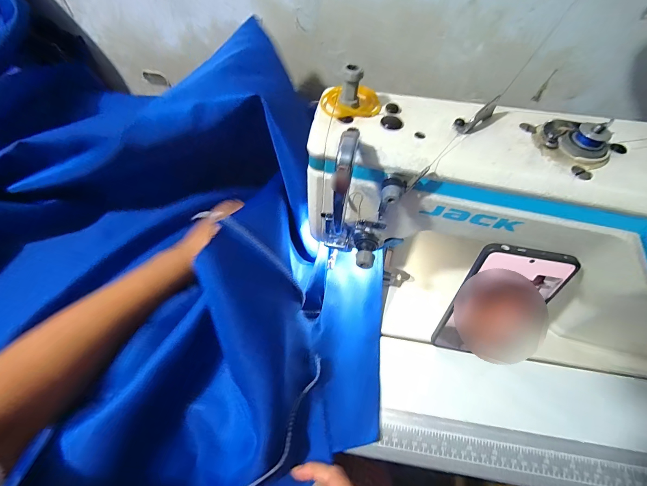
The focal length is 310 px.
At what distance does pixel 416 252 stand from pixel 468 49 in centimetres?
42.7

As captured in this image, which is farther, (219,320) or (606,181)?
(219,320)

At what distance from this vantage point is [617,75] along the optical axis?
57.2cm

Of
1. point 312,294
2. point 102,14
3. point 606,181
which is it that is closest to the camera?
point 606,181

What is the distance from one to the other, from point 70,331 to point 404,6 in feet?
2.222

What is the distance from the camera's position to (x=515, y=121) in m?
0.246

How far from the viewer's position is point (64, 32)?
68.6 cm

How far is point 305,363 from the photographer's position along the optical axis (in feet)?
1.103

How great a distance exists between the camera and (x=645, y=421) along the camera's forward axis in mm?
333

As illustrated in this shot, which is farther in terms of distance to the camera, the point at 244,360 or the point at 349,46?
the point at 349,46

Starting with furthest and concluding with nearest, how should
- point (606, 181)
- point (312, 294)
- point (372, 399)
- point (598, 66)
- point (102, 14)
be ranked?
point (102, 14), point (598, 66), point (312, 294), point (372, 399), point (606, 181)

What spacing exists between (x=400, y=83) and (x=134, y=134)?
524 millimetres

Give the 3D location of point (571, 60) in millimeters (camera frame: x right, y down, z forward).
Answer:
(454, -334, 564)

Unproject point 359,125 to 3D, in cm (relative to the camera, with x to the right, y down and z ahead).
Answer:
(2.8, -9.1, 23.9)

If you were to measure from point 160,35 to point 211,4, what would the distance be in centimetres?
14.8

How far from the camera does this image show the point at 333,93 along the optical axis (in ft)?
0.847

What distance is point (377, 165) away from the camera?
22.9 centimetres

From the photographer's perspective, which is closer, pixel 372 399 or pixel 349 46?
pixel 372 399

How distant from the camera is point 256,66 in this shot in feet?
1.225

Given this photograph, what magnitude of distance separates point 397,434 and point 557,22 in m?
0.686

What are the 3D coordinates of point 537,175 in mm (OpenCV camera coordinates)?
(149, -47, 215)

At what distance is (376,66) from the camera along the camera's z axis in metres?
0.620

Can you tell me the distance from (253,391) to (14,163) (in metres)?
0.413
